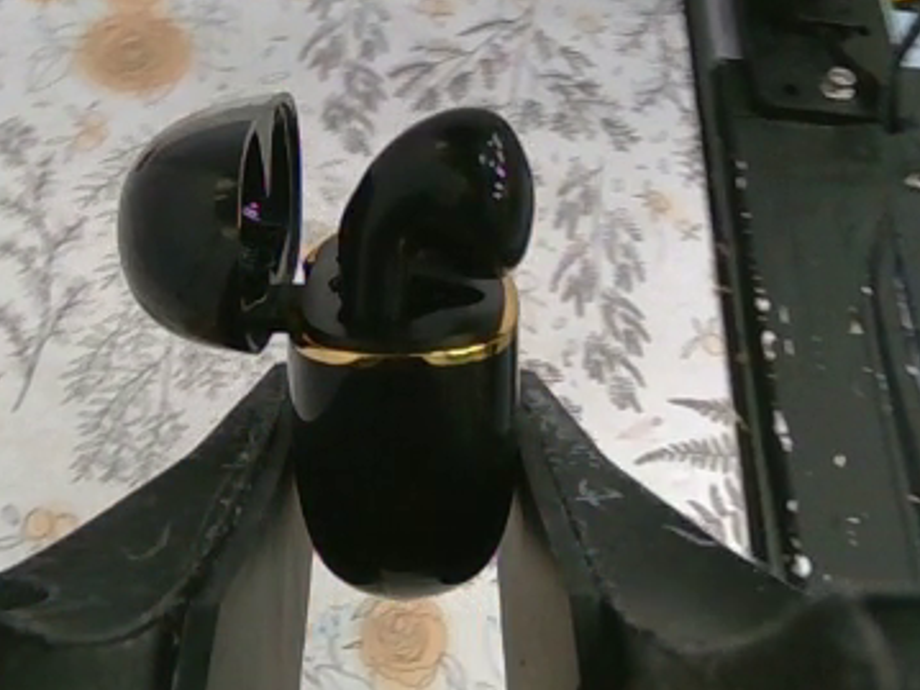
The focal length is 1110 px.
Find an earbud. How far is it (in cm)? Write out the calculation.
Pixel: (442, 206)
Endpoints: (341, 259), (528, 164)
Span in the image = √((528 - 341)² + (259 - 164)²) = 210 px
True span ≈ 2.0 cm
Distance from the camera = focal length · true span / span in the image = 1110 · 2.0 / 210 = 10.6 cm
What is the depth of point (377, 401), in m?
0.099
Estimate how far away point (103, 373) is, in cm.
37.3
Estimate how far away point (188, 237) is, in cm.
10.1
